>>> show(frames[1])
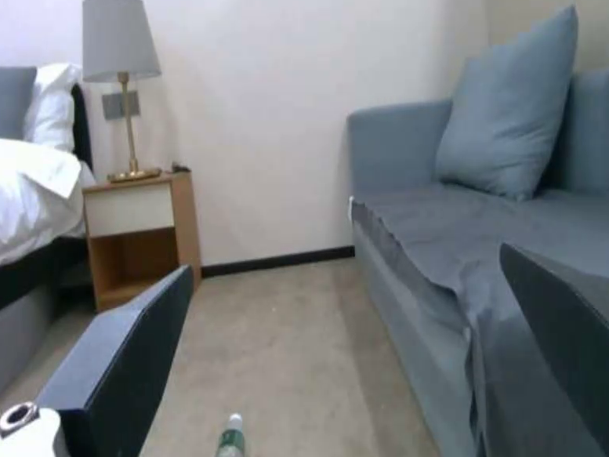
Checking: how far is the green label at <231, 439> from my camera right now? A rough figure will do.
81 cm.
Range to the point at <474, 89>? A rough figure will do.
153 cm.
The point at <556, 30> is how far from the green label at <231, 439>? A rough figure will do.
127 cm.
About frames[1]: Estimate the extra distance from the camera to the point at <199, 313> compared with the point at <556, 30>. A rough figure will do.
48 cm.
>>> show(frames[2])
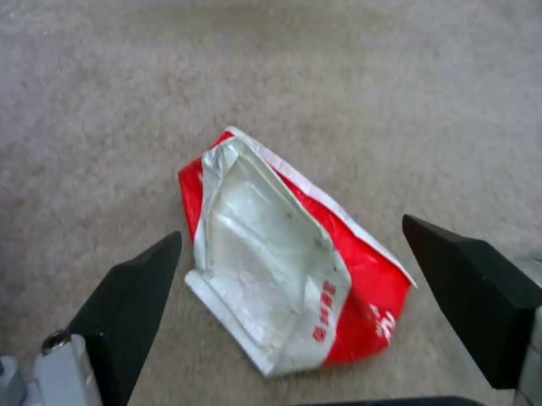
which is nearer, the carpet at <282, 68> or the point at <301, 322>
The point at <301, 322>.
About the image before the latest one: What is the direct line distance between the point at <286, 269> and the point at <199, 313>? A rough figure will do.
54 cm.
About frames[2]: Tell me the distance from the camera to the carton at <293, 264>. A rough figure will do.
16 cm.
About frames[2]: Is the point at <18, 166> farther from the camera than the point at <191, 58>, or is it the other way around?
The point at <191, 58>.
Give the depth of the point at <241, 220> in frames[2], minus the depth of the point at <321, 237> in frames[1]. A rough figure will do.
-190 cm.
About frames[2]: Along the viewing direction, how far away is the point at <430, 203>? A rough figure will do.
25 cm.
